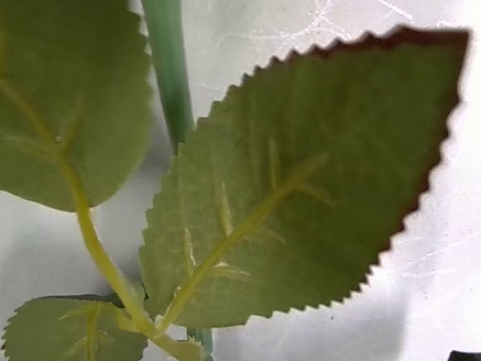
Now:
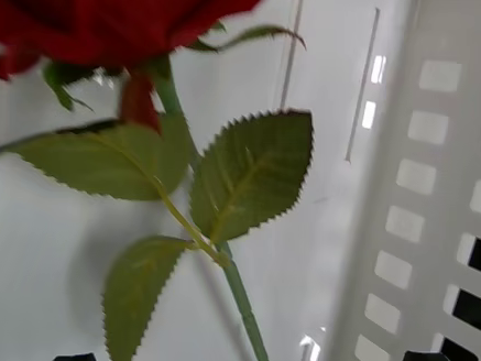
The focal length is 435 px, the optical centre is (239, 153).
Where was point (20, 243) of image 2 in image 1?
out of view
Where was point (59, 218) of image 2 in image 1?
out of view
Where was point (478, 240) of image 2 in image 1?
out of view
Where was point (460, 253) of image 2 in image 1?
out of view
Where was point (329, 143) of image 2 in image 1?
out of view
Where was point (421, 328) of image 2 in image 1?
out of view
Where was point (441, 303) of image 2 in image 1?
out of view
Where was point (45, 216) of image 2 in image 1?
out of view
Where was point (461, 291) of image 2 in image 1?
out of view
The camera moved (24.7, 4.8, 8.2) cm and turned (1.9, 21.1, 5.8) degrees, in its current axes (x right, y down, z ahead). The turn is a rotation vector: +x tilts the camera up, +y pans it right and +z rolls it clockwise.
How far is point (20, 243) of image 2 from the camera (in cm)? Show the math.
In image 1: out of view, so can't triangulate
Depth by eye ≈ 14.2 cm
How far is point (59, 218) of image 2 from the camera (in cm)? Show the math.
In image 1: out of view, so can't triangulate
Depth by eye ≈ 14.6 cm
